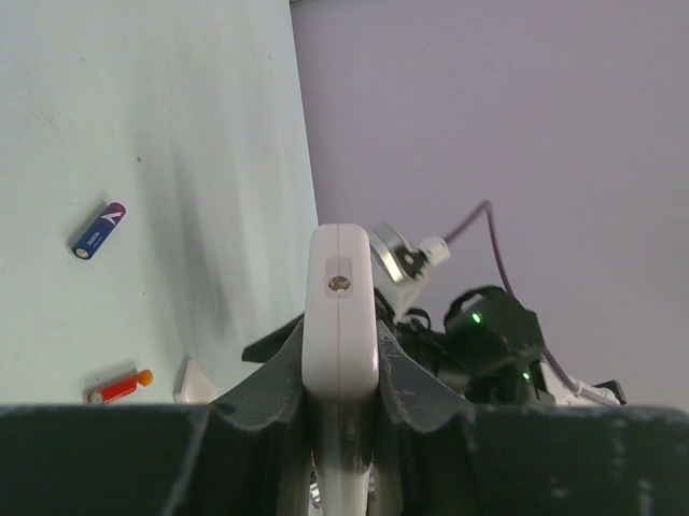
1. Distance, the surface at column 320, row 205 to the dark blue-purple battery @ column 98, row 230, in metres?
approx. 0.643m
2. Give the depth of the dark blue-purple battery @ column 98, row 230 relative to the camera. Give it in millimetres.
approx. 238mm
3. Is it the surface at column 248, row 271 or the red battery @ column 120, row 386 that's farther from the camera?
the surface at column 248, row 271
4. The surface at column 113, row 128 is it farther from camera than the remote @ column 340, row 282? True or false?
true
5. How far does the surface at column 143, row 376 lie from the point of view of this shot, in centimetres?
approx. 25.8cm
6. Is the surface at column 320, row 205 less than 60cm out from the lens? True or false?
false
